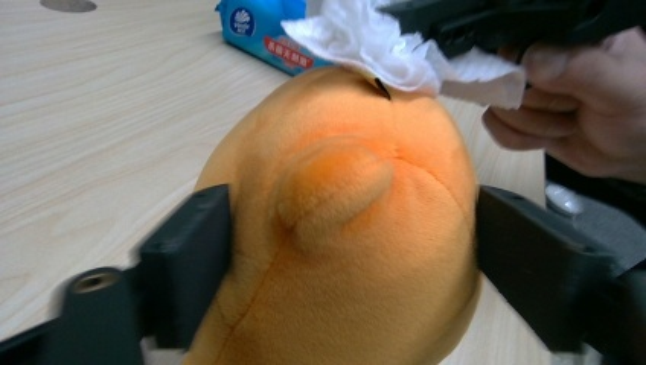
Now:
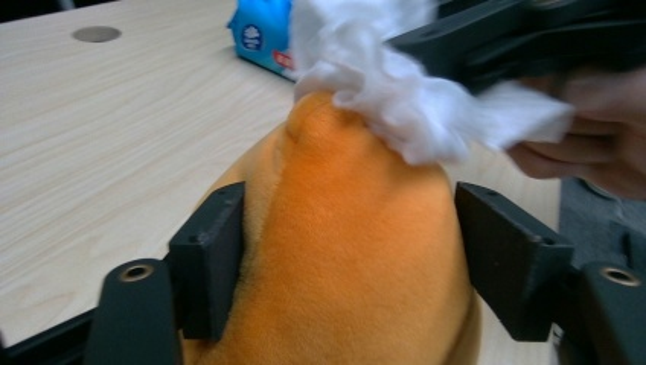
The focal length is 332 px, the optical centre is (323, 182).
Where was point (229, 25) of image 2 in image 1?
[217, 7]
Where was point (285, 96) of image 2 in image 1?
[275, 84]
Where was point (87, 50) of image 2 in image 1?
[57, 19]
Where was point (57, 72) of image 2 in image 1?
[19, 37]
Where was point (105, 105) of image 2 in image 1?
[77, 76]
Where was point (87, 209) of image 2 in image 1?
[51, 182]
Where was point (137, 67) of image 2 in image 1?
[115, 42]
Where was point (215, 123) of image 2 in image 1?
[200, 104]
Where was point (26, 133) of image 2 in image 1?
out of view
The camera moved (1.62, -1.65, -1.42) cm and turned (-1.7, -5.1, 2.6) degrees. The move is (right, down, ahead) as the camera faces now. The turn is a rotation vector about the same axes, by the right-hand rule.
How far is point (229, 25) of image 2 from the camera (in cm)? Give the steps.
In image 1: (217, 7)
Lens distortion: small
Without the rotation = (217, 7) rotated by (1.7, 5.1, -2.6) degrees = (239, 3)
Disparity in y = 3 - 25 = -22 px
Pixels from centre = 3 - 182 = -179 px
Depth = (focal length * move down - pixels from centre * move ahead) / disparity = (332 * (-1.65) - (-179) * (-1.42)) / (-22) = (-547.8 - 254.18) / (-22) = -801.98 / (-22) = 36.5 cm
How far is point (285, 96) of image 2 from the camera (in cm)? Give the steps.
In image 1: (275, 84)
Lens distortion: small
Without the rotation = (275, 84) rotated by (1.7, 5.1, -2.6) degrees = (300, 76)
Disparity in y = 76 - 96 = -20 px
Pixels from centre = 76 - 182 = -106 px
Depth = (focal length * move down - pixels from centre * move ahead) / disparity = (332 * (-1.65) - (-106) * (-1.42)) / (-20) = (-547.8 - 150.52) / (-20) = -698.32 / (-20) = 34.9 cm
